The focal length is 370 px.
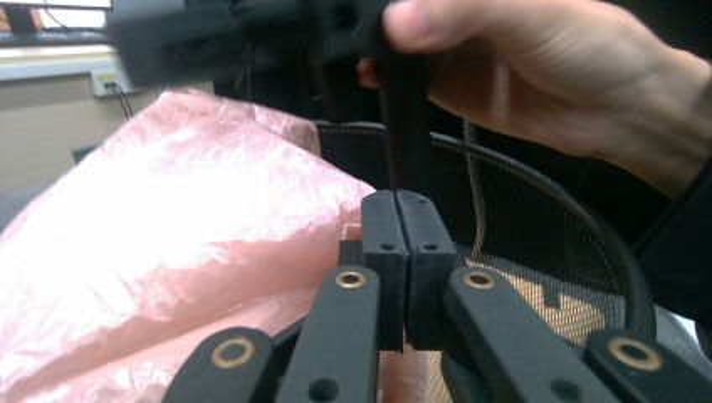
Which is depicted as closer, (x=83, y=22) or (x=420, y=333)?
(x=420, y=333)

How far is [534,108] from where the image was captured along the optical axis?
182 mm

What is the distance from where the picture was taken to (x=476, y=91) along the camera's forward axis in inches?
7.45

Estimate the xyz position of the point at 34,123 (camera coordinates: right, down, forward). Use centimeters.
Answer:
(-106.5, -25.8, 119.4)

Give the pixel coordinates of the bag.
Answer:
[192, 219]

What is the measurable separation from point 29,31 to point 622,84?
6.568 ft

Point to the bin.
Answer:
(536,227)

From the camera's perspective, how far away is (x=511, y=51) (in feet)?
0.501

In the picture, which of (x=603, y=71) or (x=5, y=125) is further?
(x=5, y=125)

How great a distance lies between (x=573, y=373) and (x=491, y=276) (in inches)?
1.04

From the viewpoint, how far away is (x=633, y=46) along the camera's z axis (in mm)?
149

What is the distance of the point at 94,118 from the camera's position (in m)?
1.332

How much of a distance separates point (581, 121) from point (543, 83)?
0.032 m

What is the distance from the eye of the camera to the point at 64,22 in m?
1.533

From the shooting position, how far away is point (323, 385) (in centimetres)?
4.9

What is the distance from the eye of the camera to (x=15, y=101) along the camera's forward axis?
44.84 inches

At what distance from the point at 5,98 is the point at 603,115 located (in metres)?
1.551

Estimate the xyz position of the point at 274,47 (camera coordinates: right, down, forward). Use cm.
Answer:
(-2.9, -5.4, 12.8)

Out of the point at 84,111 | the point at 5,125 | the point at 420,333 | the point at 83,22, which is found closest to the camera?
the point at 420,333
